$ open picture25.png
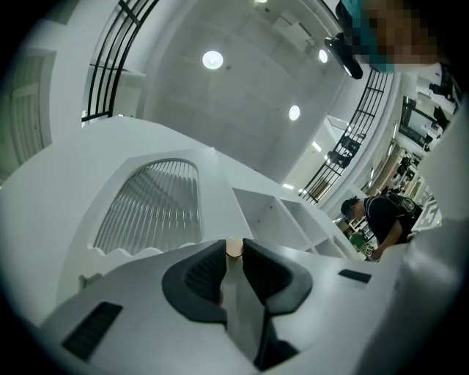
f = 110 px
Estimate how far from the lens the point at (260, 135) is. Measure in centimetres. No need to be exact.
453 centimeters

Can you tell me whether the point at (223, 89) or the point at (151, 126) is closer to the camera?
the point at (151, 126)

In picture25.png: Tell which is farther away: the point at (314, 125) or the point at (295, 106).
the point at (314, 125)

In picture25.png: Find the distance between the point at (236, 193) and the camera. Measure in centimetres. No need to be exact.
51 centimeters

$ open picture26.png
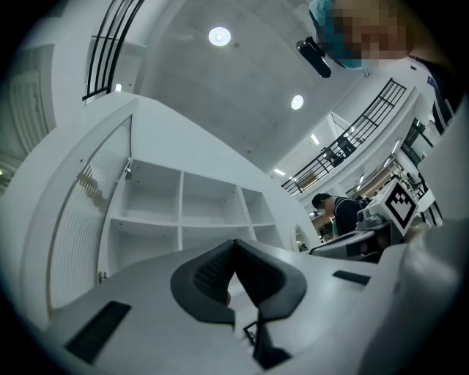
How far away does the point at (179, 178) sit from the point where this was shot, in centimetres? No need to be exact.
61 centimeters

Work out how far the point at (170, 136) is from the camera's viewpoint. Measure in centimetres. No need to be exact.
116 centimeters

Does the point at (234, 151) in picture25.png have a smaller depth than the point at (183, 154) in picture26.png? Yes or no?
no

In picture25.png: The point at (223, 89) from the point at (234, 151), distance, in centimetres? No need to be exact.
245 centimeters

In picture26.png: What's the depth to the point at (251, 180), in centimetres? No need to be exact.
165 centimeters

